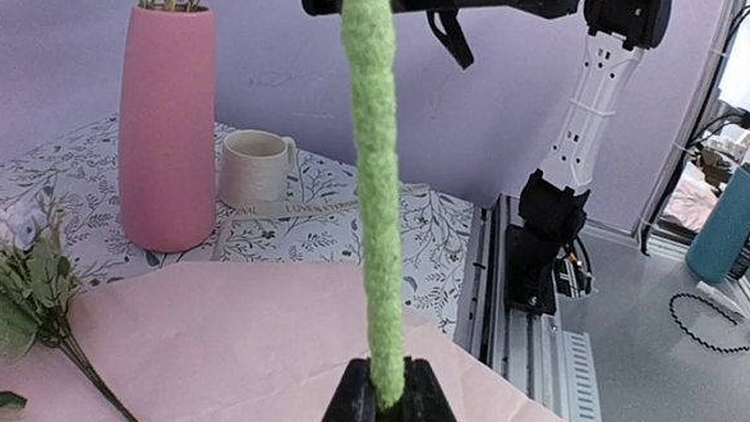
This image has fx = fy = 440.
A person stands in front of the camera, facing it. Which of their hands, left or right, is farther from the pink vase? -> left
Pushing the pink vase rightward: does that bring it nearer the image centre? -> yes
